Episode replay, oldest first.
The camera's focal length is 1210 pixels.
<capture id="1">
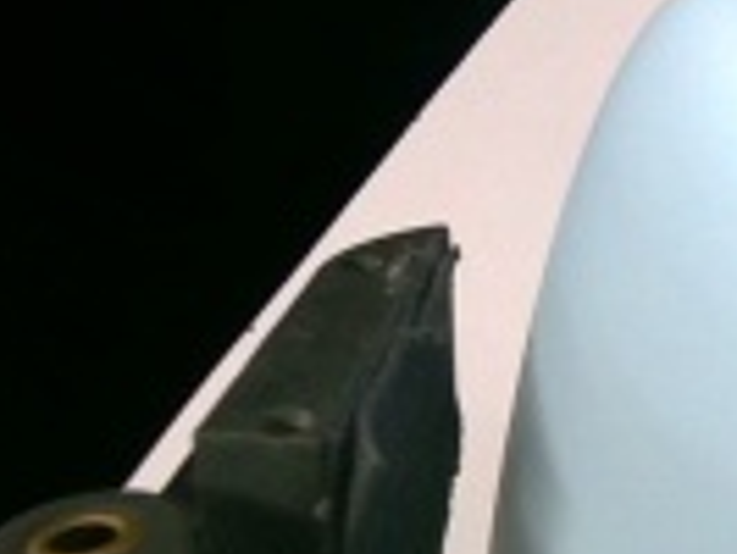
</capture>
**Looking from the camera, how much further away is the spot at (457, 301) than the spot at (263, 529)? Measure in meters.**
0.416 m

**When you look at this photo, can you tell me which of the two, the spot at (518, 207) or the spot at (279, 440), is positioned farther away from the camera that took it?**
The spot at (518, 207)

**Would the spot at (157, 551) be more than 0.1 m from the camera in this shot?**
No

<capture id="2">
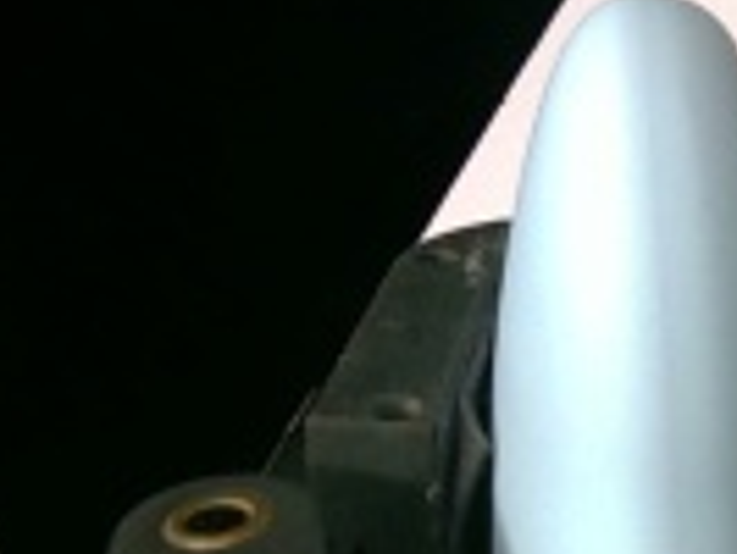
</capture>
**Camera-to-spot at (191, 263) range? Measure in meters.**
1.199 m

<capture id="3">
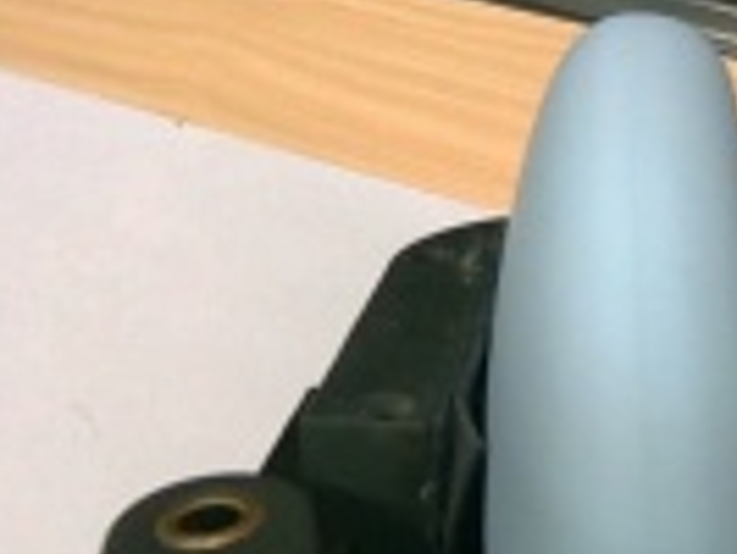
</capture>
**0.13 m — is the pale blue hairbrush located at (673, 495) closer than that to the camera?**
Yes

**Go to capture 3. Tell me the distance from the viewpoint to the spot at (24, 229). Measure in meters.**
0.395 m

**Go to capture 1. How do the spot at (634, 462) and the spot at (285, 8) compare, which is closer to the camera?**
The spot at (634, 462)

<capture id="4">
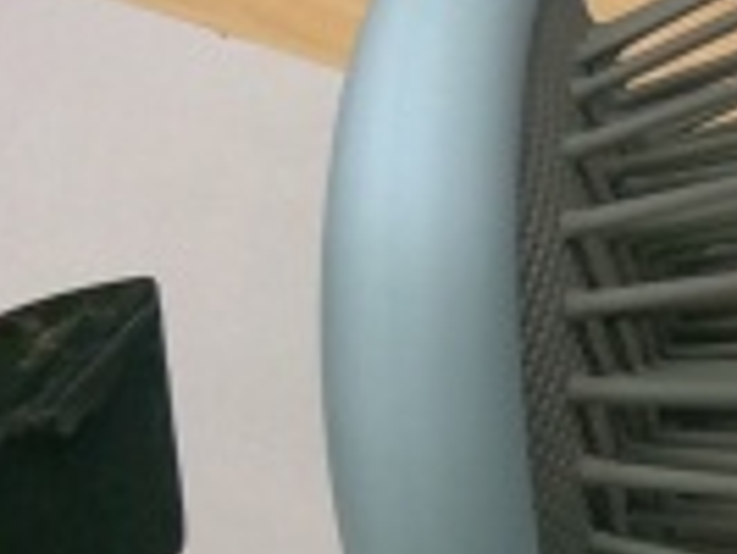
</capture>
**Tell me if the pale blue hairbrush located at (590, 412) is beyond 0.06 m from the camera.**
Yes

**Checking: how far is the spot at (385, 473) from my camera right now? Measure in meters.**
0.073 m

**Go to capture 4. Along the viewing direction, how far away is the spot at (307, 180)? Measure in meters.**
0.376 m

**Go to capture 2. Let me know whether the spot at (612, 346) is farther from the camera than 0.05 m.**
Yes

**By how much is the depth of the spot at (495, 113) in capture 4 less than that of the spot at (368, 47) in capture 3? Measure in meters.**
0.365 m

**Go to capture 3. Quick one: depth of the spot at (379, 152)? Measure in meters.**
0.409 m

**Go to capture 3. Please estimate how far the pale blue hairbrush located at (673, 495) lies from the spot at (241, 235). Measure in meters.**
0.315 m

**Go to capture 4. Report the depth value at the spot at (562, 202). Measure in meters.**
0.080 m

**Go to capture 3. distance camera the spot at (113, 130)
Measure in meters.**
0.414 m

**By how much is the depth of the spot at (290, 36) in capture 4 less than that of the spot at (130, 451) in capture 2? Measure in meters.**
0.758 m

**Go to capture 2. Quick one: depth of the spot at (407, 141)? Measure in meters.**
1.339 m

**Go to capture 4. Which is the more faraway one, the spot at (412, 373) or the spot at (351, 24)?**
The spot at (351, 24)

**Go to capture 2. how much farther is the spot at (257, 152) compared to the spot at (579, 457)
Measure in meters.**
1.156 m

